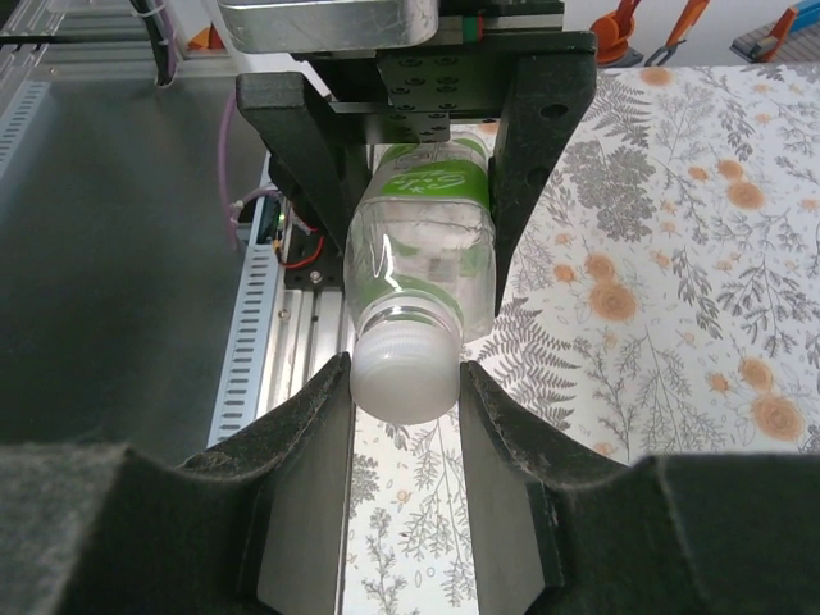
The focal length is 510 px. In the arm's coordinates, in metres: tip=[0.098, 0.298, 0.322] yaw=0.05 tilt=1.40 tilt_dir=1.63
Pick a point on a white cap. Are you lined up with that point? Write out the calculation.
White cap: pixel (405, 359)
Spot straight below the gripper: (406, 370)
Offset right in the image ≈ 0.000 m
Offset up in the image ≈ -0.003 m
Image right, in the arm's axes = (cos(yaw), sin(yaw)) = (cos(0.05), sin(0.05)) = (0.999, 0.050)
Image up, in the arm's axes = (-sin(yaw), cos(yaw)) = (-0.050, 0.999)
Move = offset right × image right + offset up × image up = 0.000 × (0.999, 0.050) + (-0.003) × (-0.050, 0.999) = (0.000, -0.003) m
Target = tip + move = (0.098, 0.298) + (0.000, -0.003) = (0.098, 0.295) m
Distance to move = √(0.000² + (-0.003)²) = 0.003 m
Lined up (within 0.02 m)? 0.003 < 0.02, so yes
